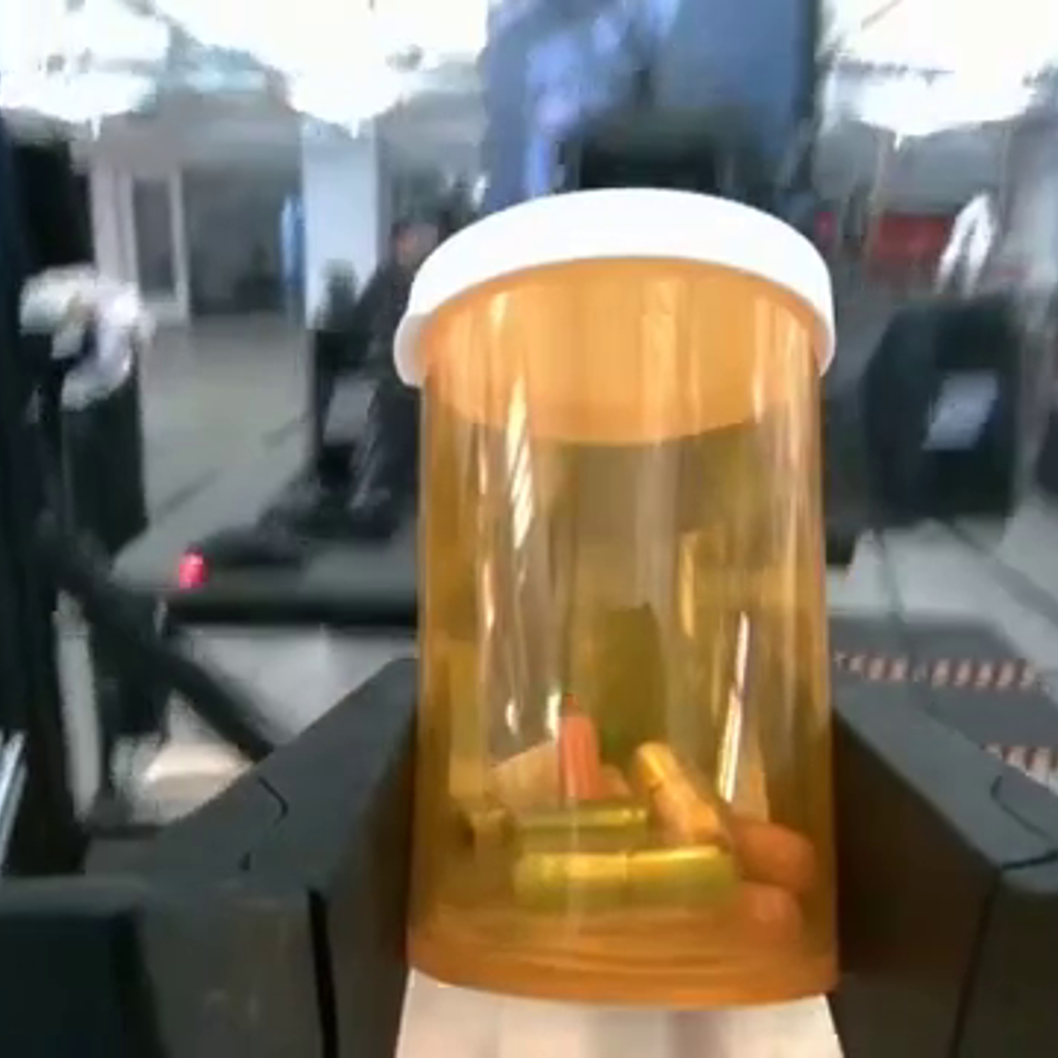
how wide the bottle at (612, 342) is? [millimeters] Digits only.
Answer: 39
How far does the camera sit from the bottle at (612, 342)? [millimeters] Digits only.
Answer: 89
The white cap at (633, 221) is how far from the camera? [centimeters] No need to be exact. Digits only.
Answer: 9
